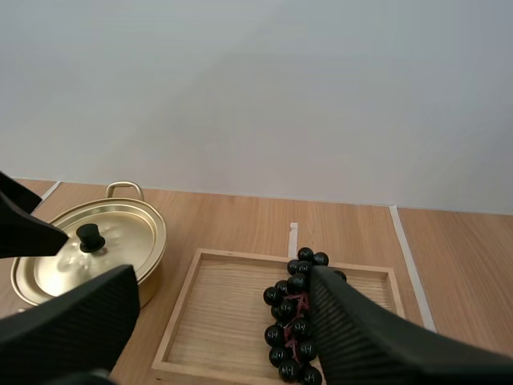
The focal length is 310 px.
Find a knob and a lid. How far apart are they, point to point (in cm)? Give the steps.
Knob: pixel (88, 233), depth ≈ 34.4 cm
Lid: pixel (113, 232), depth ≈ 37.9 cm
Gap across the image ≈ 1.2 cm
Depth gap = 37.9 − 34.4 = 3.5 cm
Distance = √(gap across the image² + depth gap²) = √(1.2² + 3.5²) = 3.7 cm
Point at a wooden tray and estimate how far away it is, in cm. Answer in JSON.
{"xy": [212, 344], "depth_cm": 33.8}
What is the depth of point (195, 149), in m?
0.501
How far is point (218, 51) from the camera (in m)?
0.398
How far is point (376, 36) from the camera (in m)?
0.364
